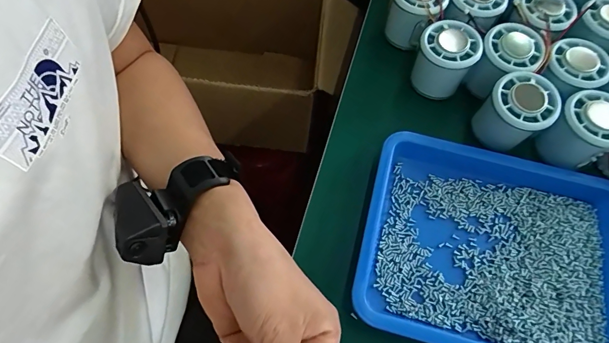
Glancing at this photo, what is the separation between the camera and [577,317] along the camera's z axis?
11.71 inches

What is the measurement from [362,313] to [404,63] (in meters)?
0.283

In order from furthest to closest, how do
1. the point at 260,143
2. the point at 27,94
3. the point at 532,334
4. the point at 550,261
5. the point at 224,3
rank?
1. the point at 224,3
2. the point at 260,143
3. the point at 550,261
4. the point at 532,334
5. the point at 27,94

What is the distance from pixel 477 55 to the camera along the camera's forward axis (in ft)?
1.150

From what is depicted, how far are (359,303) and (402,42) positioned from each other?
0.286 meters

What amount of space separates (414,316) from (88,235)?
24.5 centimetres

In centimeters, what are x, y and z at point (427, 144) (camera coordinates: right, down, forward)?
(11.4, -2.5, 34.8)

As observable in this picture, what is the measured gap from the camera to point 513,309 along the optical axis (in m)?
0.300

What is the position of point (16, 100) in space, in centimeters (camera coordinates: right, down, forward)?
(-12.8, -3.2, 16.8)

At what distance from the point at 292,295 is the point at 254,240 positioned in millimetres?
41

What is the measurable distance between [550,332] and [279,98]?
38.2 cm

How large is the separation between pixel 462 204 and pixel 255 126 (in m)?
0.309

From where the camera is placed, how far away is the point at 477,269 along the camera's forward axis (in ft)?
1.046

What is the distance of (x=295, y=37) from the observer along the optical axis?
691 mm

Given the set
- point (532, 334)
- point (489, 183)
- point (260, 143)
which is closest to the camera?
point (532, 334)

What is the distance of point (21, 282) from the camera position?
0.196 metres

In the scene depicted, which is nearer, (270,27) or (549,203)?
(549,203)

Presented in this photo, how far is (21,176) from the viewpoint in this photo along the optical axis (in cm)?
17.7

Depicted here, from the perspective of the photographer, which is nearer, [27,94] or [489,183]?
[27,94]

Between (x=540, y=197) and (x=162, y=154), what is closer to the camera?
(x=162, y=154)

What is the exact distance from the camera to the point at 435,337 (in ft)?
0.911

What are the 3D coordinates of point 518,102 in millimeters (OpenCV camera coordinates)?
(185, -60, 325)

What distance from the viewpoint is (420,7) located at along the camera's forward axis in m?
0.375
